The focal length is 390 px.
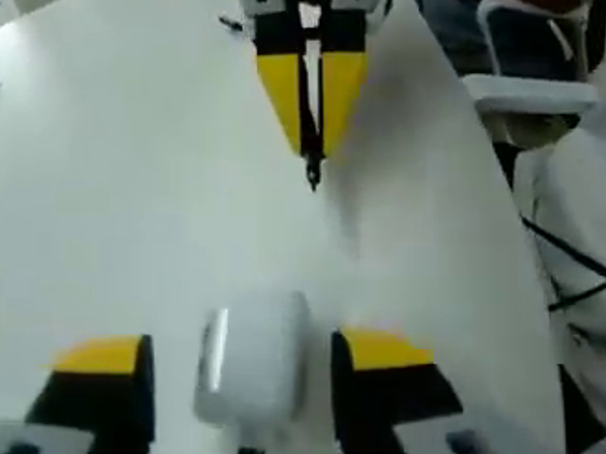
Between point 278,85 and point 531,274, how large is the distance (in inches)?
5.82

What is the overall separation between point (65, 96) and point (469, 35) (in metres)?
0.861

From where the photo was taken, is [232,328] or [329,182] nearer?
[232,328]

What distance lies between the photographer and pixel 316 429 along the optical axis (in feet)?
0.444

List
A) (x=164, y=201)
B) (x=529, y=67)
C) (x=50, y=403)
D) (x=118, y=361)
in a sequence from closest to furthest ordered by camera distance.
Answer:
(x=50, y=403)
(x=118, y=361)
(x=164, y=201)
(x=529, y=67)

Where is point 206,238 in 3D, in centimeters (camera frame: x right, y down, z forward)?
(-5.0, 0.6, 19.8)

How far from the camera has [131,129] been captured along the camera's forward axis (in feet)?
0.886

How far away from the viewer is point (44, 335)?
0.568 feet

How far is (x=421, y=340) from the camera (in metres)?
0.149

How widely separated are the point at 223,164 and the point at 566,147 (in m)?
0.388

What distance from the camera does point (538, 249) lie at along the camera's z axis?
1.216 ft

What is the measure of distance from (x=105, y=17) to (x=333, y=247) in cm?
53.7

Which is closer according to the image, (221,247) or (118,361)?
(118,361)

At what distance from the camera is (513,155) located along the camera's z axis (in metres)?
0.480

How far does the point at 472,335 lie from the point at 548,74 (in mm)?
938

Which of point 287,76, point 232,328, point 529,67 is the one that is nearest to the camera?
point 232,328

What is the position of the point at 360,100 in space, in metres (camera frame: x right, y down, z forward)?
(0.039, -0.080, 0.241)

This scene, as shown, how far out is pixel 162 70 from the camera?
31.9 cm

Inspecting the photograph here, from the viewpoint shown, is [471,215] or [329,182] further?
[329,182]

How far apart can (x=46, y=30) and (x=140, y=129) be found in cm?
52.6

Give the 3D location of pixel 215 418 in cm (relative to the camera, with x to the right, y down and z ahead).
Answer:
(-2.5, 6.3, 11.4)

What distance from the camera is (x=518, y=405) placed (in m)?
0.123

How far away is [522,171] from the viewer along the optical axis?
439 millimetres
